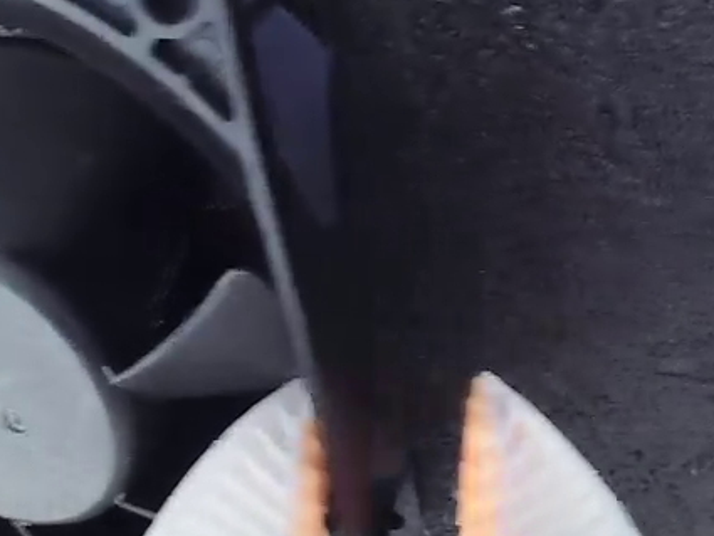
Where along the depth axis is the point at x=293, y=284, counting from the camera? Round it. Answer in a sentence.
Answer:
The z-distance from the camera to the point at x=293, y=284 is 8 centimetres.
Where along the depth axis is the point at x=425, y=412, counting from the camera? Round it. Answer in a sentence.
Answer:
The z-distance from the camera to the point at x=425, y=412 is 12 centimetres.
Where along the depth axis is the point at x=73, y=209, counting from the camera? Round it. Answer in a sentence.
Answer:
The z-distance from the camera to the point at x=73, y=209 is 9 centimetres.
